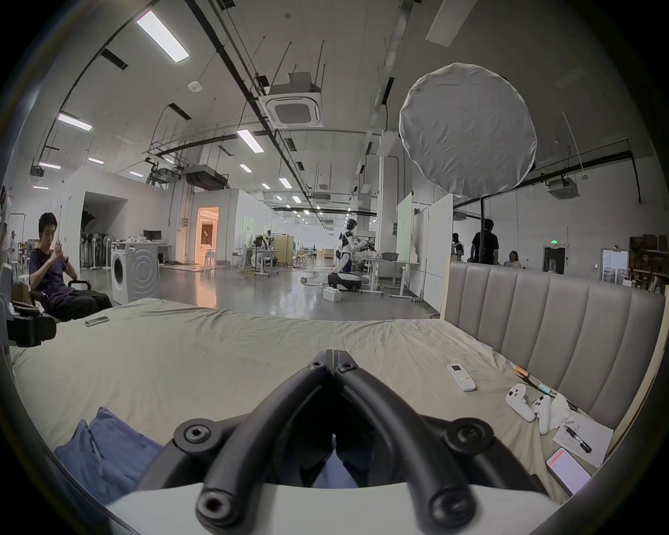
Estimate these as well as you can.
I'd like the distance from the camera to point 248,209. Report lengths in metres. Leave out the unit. 7.12
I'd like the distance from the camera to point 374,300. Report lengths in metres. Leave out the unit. 3.54
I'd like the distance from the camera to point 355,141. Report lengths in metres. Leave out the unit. 5.98
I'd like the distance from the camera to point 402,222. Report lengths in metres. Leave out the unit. 4.27
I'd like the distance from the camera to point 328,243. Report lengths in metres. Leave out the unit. 7.34
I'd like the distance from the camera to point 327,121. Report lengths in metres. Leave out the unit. 5.17
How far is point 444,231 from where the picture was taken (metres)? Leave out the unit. 2.61
